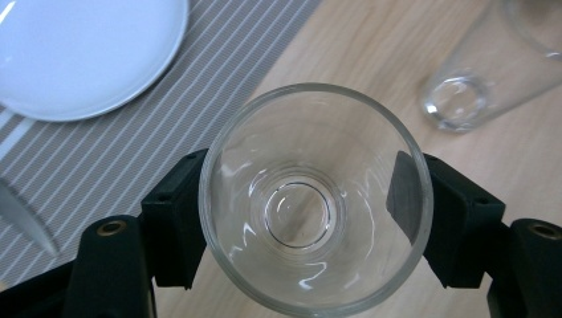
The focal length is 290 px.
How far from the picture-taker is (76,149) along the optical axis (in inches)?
9.96

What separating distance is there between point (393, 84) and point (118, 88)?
0.243 metres

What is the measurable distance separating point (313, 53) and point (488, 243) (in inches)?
8.92

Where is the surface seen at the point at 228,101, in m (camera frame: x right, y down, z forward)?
(-0.047, -0.052, 0.256)

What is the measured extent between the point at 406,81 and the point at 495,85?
0.079 m

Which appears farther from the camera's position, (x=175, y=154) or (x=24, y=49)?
(x=24, y=49)

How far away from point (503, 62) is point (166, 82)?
0.254 metres

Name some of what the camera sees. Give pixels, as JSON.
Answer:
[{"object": "glass", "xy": [317, 199]}]

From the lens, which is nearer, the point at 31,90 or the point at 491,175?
the point at 491,175

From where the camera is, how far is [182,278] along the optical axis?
0.077 metres

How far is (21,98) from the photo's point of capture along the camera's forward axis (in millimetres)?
254

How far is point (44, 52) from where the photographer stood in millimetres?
273

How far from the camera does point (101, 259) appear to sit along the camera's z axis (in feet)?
0.195

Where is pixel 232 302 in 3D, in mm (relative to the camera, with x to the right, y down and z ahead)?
(-37, 109, 218)

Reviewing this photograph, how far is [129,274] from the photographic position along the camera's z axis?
56 mm

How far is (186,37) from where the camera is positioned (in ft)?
0.900

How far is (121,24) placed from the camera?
0.276m

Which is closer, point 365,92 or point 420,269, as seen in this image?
point 420,269
